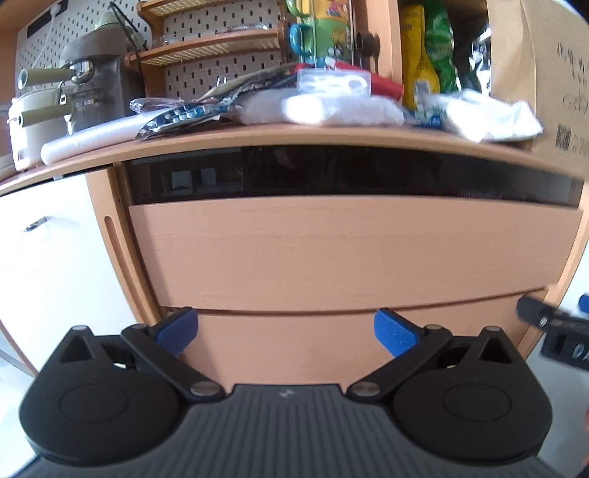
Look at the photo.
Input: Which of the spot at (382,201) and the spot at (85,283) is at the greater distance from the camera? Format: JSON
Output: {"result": "spot at (85,283)"}
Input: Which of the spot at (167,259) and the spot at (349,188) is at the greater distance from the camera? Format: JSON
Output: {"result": "spot at (167,259)"}
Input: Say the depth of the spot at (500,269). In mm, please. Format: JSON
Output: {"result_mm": 316}
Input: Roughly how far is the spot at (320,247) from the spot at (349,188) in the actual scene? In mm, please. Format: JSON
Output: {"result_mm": 74}
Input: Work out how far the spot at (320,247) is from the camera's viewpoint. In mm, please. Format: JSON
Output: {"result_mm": 309}
